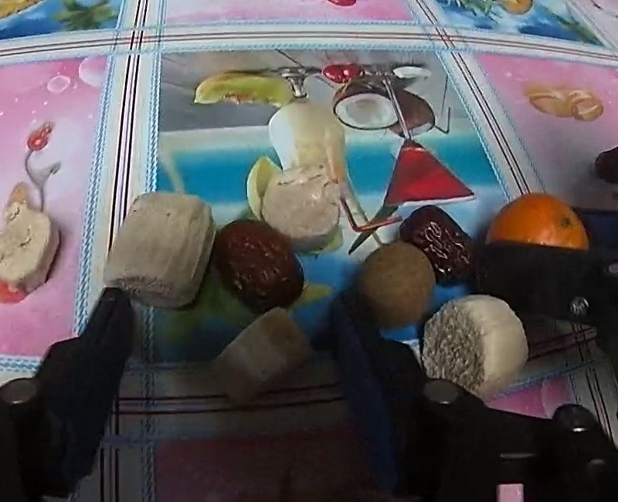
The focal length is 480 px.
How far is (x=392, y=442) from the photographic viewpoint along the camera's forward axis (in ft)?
0.249

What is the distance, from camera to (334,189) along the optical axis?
140mm

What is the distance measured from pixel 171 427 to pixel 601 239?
135 millimetres

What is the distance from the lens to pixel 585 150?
185 mm

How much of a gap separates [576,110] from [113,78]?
211 mm

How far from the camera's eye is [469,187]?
16.3 cm

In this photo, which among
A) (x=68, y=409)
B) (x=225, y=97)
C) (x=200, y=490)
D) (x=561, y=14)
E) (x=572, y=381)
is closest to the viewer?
(x=68, y=409)

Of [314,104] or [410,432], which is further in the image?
[314,104]

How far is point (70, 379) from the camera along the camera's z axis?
80 millimetres

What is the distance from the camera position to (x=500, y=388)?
110 mm

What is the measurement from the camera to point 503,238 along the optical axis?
0.131 meters

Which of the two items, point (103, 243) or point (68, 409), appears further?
point (103, 243)

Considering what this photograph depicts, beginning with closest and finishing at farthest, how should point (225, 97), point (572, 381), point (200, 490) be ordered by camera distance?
point (200, 490)
point (572, 381)
point (225, 97)

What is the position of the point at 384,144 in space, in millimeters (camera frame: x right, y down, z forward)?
(28, -37, 167)

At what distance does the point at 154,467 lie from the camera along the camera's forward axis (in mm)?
104

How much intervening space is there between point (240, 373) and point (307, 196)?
0.178 ft

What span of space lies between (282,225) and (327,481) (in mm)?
69

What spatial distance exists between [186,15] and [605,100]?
21.8cm

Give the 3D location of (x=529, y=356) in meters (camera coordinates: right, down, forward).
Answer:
(0.068, 0.034, 0.134)

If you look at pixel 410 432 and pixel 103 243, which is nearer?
pixel 410 432

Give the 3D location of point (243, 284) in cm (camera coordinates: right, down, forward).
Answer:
(-1.6, 0.9, 12.1)

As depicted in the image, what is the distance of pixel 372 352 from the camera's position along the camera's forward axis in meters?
0.096

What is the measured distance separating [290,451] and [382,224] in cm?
7.4
